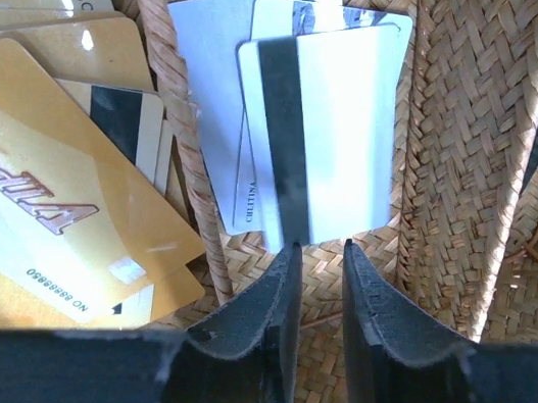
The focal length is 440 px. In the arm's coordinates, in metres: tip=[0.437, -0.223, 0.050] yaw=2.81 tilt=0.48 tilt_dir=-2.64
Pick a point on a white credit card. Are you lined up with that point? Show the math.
White credit card: pixel (320, 91)
Spot straight below the gripper: (297, 205)
Gap right in the picture ≈ 0.007 m
Gap up in the picture ≈ 0.046 m
Picture right, in the arm's axes = (cos(yaw), sin(yaw)) = (cos(2.81), sin(2.81)) = (-0.946, 0.326)
Picture up, in the arm's axes = (-sin(yaw), cos(yaw)) = (-0.326, -0.946)
Move = gap right * picture right + gap up * picture up = 0.007 * (-0.946, 0.326) + 0.046 * (-0.326, -0.946) = (-0.022, -0.041) m
Target = tip + move = (0.437, -0.223) + (-0.022, -0.041) = (0.415, -0.264) m
Distance to move = sqrt((-0.022)^2 + (-0.041)^2) = 0.047 m
Lined up (within 0.02 m)? 0.047 >= 0.02, so no
